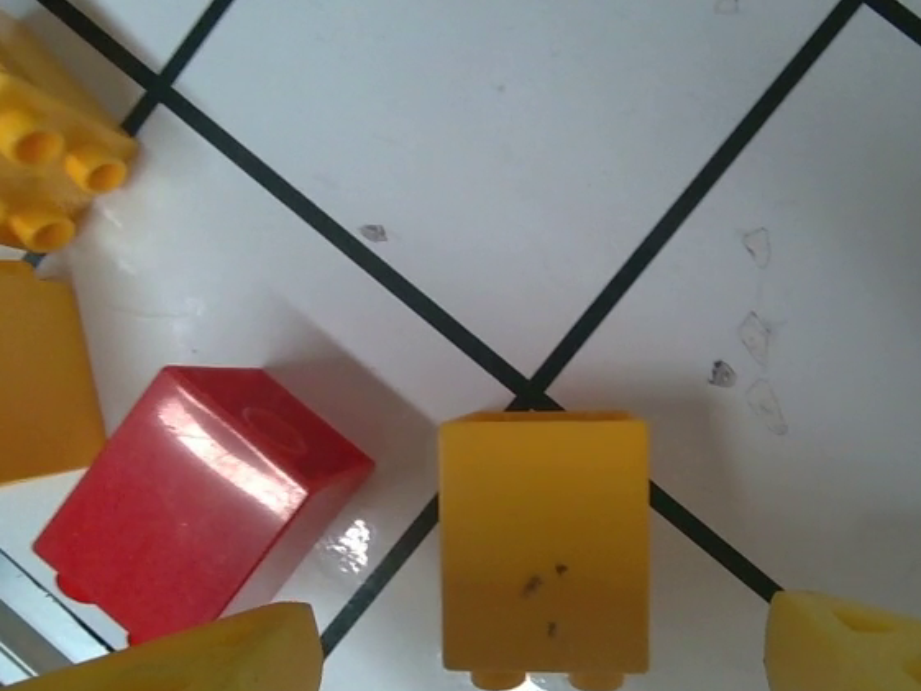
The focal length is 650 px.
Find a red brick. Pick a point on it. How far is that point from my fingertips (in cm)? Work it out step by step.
Where the fingertips would meet: at (539, 633), depth ~ 9.3 cm
Red brick: at (197, 486), depth ~ 10.0 cm
Forward = object depth - fingertip depth = 10.0 - 9.3 = 0.7 cm
Right of the fingertips ~ -5.3 cm
Down from the fingertips ~ -2.0 cm
Total distance = sqrt(forward**2 + right**2 + down**2) = sqrt(0.7**2 + (-5.3)**2 + (-2.0)**2) = 5.7 cm
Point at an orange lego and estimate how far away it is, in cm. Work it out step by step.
Position in the image: (542, 544)
Edge pixels: (440, 551), (649, 551)
Size in the image = 649 - 440 = 209 px
Actual size ~ 3.2 cm
Depth = focal length * actual size / size in the image = 650 * 3.2 / 209 = 10.0 cm
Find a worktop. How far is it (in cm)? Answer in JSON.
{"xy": [526, 141], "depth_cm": 12.8}
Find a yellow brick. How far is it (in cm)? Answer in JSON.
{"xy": [50, 158], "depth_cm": 11.6}
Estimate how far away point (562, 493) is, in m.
0.10
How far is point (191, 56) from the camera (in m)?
0.13
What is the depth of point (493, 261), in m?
0.13
